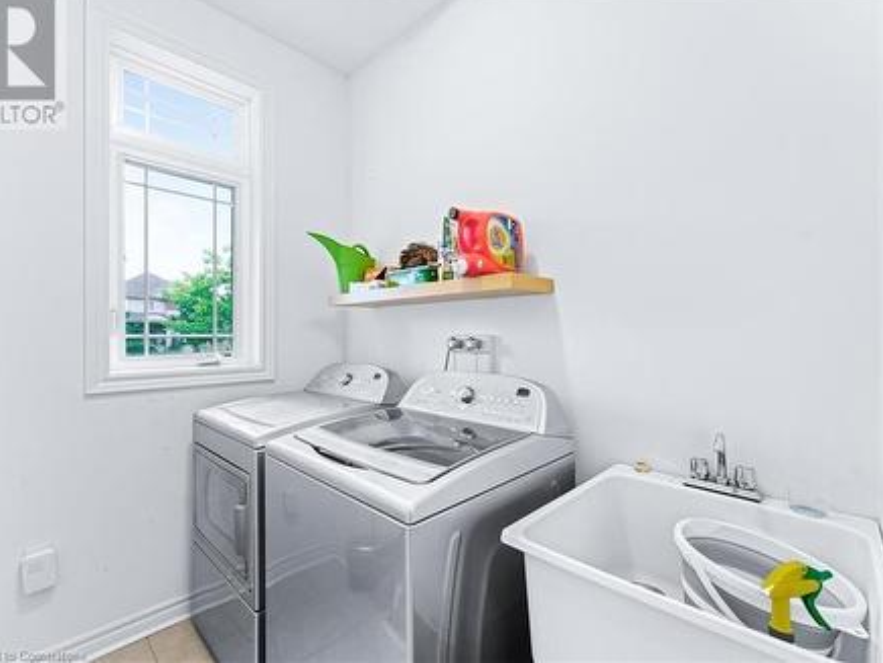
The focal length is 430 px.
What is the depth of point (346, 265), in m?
2.05
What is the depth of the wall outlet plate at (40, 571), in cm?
148.2
